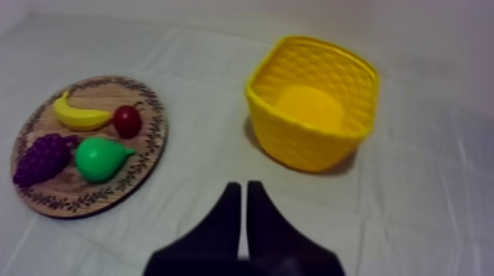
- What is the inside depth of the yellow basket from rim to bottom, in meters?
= 0.105
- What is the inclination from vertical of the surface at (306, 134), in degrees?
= 5
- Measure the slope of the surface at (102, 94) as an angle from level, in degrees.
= 10
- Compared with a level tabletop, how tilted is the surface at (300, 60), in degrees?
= 86
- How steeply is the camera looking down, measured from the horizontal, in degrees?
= 51
